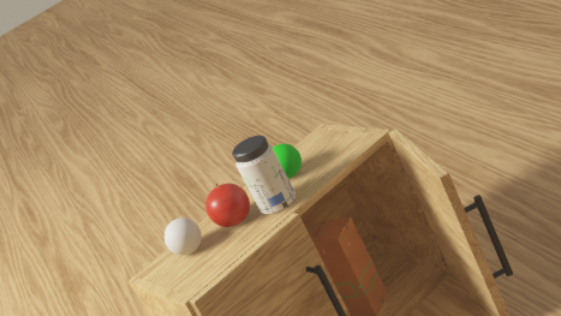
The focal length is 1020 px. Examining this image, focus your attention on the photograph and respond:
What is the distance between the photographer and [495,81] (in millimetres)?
2298

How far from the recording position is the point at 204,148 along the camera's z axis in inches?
106.96

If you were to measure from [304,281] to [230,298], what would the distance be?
133mm

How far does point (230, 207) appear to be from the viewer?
1.531 metres

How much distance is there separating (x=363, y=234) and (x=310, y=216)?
127mm

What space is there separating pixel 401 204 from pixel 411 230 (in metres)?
0.053

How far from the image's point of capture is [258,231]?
1.517m

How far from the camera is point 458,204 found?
1443 millimetres

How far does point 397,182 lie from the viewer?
5.485ft

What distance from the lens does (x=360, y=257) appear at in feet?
5.495

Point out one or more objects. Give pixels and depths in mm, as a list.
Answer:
- jar (263, 174): 1508 mm
- ball (183, 236): 1517 mm

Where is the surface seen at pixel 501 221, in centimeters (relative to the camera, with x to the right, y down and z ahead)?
(38.2, 11.1, 180.2)

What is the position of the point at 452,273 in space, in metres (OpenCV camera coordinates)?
(0.285, 0.192, 1.720)

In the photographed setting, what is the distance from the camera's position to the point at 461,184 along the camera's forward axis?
197.1cm
